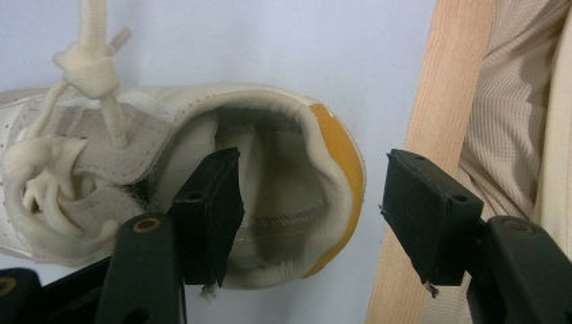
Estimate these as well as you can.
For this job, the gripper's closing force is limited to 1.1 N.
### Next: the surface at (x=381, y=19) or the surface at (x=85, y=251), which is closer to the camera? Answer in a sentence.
I'd say the surface at (x=85, y=251).

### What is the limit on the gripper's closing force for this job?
1.1 N

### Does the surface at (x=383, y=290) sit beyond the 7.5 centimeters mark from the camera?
Yes

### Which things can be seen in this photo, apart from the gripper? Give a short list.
White lace-up shoe, light wooden strip, beige fabric

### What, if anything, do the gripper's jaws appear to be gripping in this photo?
Nothing firmly; the jaws are open around a heel

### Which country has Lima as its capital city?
Peru

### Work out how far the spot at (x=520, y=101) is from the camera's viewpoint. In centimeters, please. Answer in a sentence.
That's 20.4 centimeters.

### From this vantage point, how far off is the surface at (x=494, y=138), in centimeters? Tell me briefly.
Roughly 20.8 centimeters from the viewpoint.

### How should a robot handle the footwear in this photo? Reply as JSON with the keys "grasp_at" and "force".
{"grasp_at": "heel collar, one finger inside the opening", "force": "gentle"}

